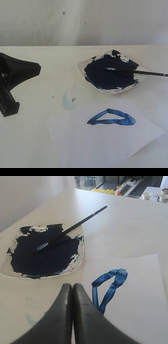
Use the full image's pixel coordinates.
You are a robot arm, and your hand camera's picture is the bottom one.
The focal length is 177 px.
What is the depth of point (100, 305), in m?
0.389
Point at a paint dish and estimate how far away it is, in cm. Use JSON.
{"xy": [7, 270], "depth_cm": 48.3}
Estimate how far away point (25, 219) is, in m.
0.733
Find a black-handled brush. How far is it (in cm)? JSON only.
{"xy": [70, 229], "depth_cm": 60.2}
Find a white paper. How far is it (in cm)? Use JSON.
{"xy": [139, 308], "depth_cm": 37.1}
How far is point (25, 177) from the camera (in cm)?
73.9
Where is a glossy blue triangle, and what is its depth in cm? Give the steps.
Pixel: (109, 287)
Opposite edges: (95, 279), (115, 292)
Apparent size = √((115 - 95)² + (292 - 279)²) = 24 px
Physical size ≈ 5.7 cm
Depth = focal length · physical size / apparent size = 177 · 5.7 / 24 = 42.0 cm
